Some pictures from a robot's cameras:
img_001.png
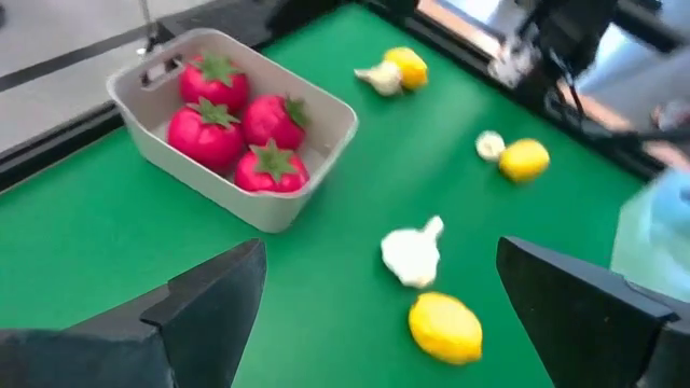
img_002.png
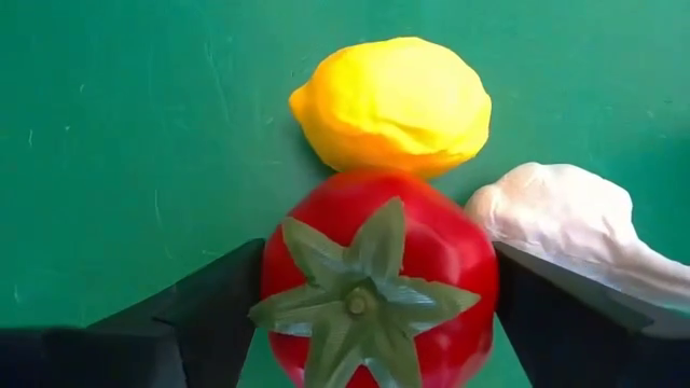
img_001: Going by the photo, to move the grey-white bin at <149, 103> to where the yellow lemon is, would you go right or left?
right

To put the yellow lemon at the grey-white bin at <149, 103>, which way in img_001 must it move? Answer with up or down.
up

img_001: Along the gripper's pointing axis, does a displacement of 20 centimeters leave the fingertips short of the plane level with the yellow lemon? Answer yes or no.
No

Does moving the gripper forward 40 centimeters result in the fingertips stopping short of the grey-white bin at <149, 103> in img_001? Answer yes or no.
No

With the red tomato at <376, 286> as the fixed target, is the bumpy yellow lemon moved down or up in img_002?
down

